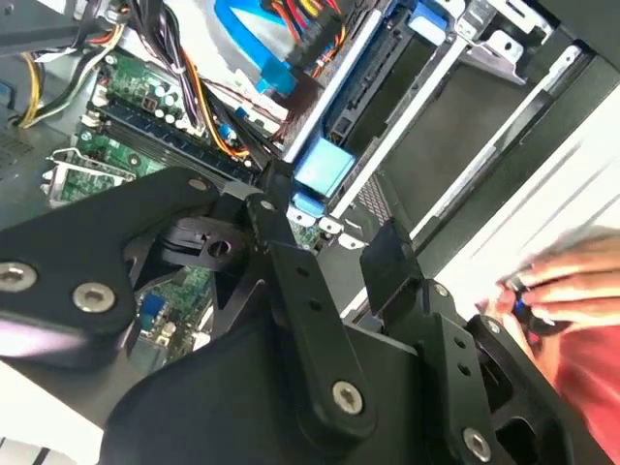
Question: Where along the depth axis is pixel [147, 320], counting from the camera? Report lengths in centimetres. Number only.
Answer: 41.1

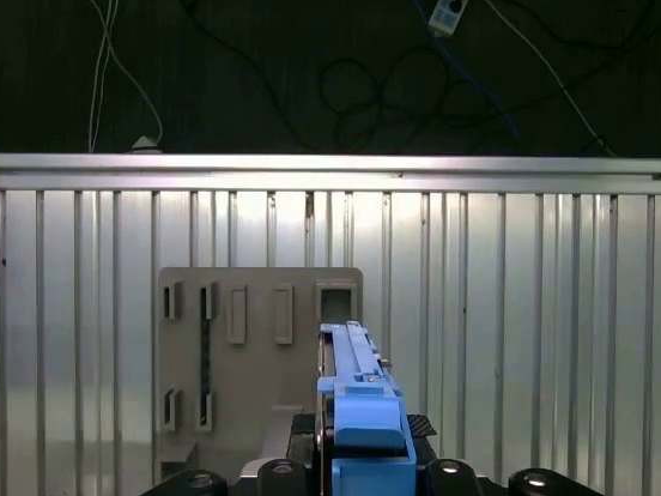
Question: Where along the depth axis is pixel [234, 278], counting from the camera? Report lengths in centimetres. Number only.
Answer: 48.2

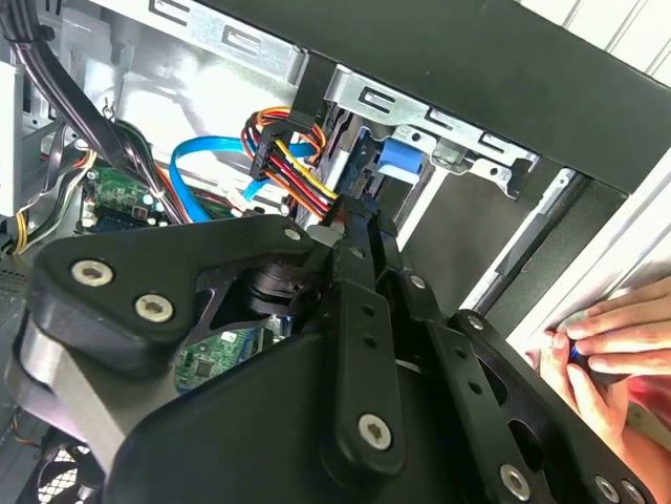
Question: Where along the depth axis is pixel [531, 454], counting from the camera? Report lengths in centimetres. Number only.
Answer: 9.1

